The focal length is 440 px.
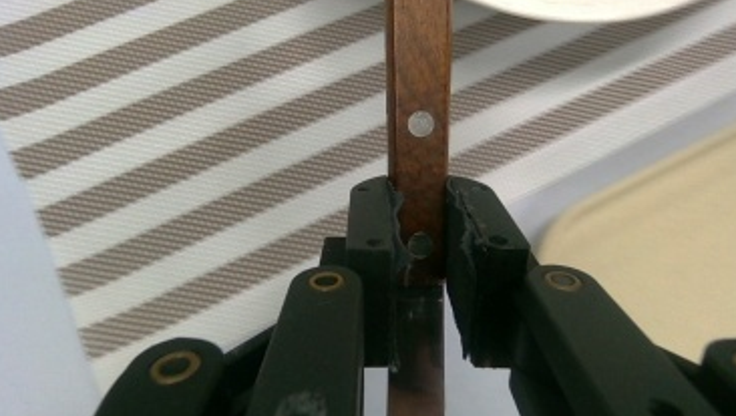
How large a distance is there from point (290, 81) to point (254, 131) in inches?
0.94

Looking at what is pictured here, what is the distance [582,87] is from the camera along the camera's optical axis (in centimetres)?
17.6

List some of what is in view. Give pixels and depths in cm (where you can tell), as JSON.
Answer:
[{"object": "riveted handle", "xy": [417, 119]}, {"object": "beige rectangular plastic tray", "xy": [690, 240], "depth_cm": 16.9}, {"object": "grey-and-white striped placemat", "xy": [198, 139], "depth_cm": 16.2}]

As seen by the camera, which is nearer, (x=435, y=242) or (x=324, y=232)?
(x=435, y=242)

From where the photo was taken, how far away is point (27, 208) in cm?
15.4

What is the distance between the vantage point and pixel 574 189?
0.561ft

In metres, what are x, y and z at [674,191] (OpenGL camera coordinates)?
(0.122, 0.006, -0.171)

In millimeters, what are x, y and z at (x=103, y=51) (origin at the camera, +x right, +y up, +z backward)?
(-98, 58, -163)

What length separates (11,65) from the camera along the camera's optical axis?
160 millimetres

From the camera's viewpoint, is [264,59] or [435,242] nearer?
[435,242]

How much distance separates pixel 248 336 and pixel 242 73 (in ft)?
0.320

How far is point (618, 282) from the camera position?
0.166 m

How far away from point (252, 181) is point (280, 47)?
0.053 meters

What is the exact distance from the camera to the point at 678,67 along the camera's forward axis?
0.592 ft

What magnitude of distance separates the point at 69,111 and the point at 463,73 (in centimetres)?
14.8

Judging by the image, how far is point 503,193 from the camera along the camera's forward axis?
0.552ft

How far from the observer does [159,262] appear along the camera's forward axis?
15.6 cm
